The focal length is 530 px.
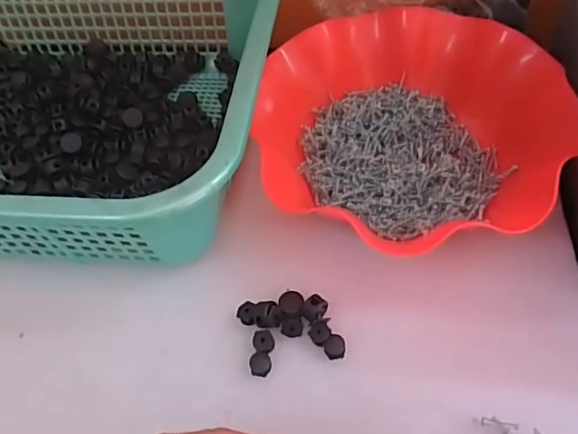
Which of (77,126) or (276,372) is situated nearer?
(276,372)

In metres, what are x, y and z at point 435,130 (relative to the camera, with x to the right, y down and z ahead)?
(0.116, -0.068, 0.420)

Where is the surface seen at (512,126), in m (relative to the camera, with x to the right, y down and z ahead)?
(0.166, -0.067, 0.395)

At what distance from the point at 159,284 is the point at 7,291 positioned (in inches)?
4.24

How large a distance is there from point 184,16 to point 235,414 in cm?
35.7

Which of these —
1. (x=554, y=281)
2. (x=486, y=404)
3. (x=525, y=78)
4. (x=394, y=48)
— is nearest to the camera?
(x=486, y=404)

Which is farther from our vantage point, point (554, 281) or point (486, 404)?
point (554, 281)

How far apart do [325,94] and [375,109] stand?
44 mm

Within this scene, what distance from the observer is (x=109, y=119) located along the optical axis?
0.451 meters

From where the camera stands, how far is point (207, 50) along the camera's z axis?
1.667 feet

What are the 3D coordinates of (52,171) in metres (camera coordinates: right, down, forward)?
(-0.178, -0.034, 0.400)

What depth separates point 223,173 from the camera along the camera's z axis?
291 millimetres

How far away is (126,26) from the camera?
0.504m

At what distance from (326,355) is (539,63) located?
255 millimetres

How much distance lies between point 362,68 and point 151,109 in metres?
0.181

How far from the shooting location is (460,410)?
304 mm

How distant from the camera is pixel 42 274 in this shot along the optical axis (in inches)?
14.72

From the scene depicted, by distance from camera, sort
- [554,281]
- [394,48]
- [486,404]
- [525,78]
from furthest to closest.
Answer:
1. [394,48]
2. [525,78]
3. [554,281]
4. [486,404]

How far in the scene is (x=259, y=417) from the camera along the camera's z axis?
0.315 m

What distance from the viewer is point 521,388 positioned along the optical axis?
0.311m

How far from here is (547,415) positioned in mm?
297

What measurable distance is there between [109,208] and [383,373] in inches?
7.35

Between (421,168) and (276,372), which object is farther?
(421,168)
